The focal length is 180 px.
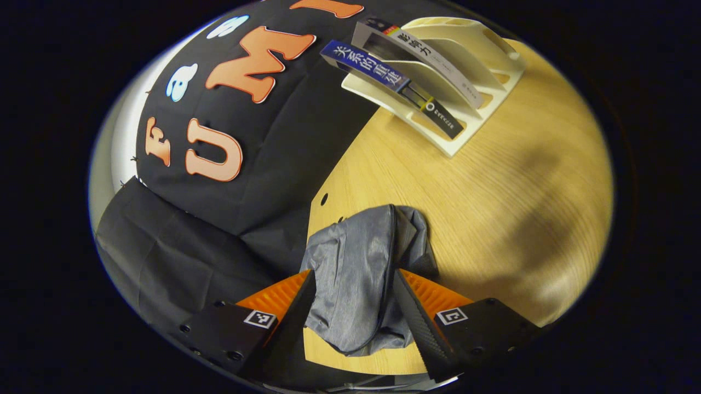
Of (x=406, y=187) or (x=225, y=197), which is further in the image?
(x=225, y=197)

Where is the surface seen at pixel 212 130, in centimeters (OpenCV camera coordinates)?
(-57.3, -33.5, 50.5)

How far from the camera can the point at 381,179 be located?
0.410 m

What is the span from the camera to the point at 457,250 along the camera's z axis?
191 millimetres

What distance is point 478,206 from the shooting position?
0.187 metres

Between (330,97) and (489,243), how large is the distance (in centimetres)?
68.8

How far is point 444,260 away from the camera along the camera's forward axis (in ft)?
0.648

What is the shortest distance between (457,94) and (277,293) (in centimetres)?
34.1

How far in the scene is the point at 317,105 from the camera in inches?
22.32

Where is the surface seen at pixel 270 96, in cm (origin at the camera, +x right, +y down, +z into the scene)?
(-29.1, -44.0, 48.7)

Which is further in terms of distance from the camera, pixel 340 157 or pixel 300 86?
pixel 340 157

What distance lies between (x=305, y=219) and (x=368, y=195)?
1.979ft

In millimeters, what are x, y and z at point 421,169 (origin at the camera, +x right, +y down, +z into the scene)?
(136, -67, 308)

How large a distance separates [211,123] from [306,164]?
0.492 meters

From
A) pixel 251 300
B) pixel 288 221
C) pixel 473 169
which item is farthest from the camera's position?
pixel 288 221

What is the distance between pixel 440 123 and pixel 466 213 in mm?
158

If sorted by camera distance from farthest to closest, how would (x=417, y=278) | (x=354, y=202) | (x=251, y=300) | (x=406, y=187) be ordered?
(x=354, y=202)
(x=406, y=187)
(x=417, y=278)
(x=251, y=300)

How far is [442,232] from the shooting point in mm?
222

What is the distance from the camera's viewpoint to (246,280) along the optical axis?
2.306 ft

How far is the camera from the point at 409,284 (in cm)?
11.3

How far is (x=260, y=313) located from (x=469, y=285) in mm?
214

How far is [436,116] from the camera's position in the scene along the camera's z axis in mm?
210

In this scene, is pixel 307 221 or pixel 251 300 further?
pixel 307 221
